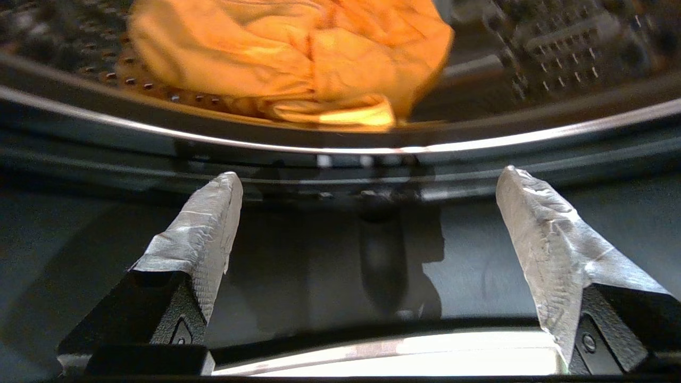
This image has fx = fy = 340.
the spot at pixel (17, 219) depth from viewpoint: 181 millimeters.
